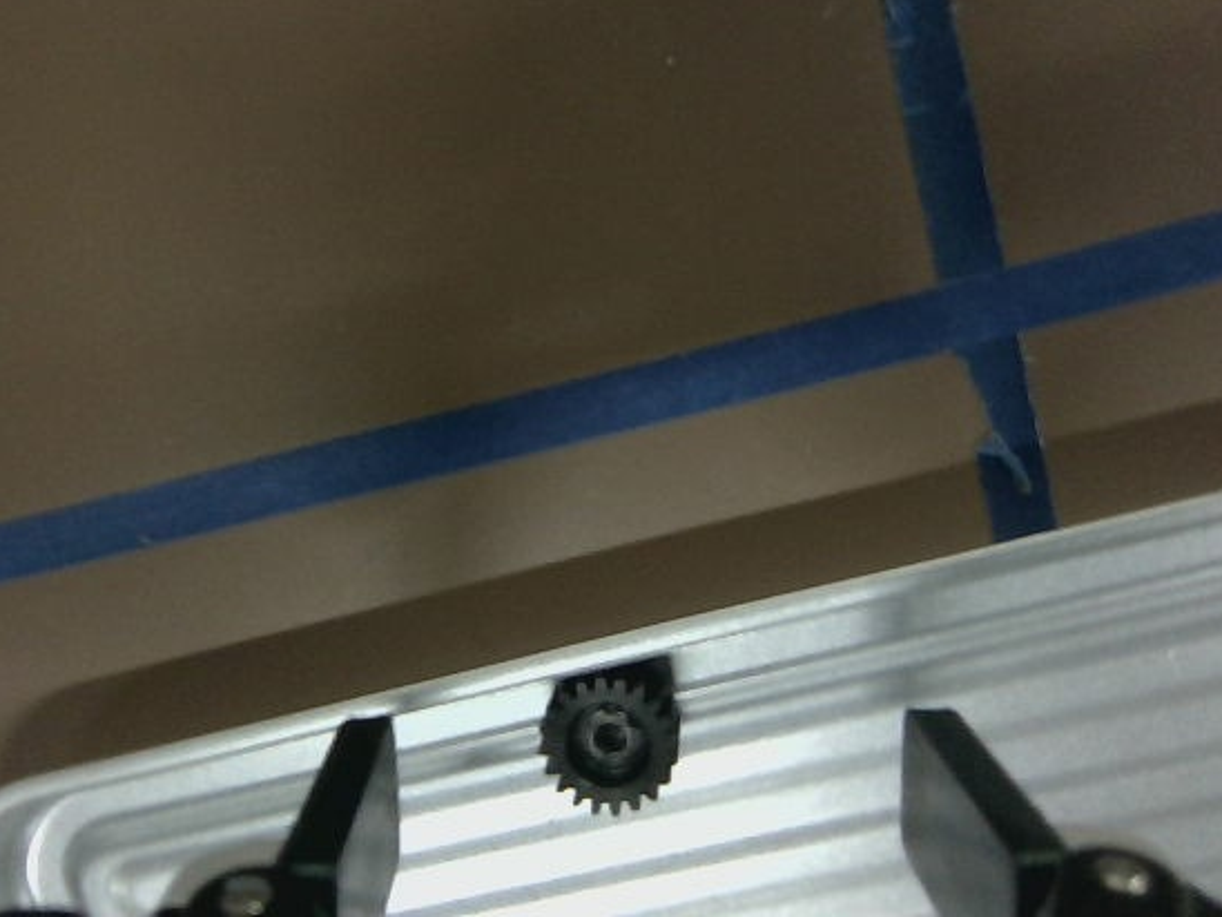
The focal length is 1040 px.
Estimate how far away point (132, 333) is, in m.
0.168
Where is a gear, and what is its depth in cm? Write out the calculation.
Location: (612, 721)
Endpoints: (546, 755), (680, 731)
Apparent size = sqrt((680 - 546)**2 + (755 - 731)**2) = 136 px
True size ~ 2.1 cm
Distance = focal length * true size / apparent size = 1040 * 2.1 / 136 = 16.1 cm
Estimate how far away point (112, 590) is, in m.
0.175
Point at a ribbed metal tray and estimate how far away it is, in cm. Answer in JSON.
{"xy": [1107, 650], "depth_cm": 16.0}
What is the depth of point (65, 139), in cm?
16.3
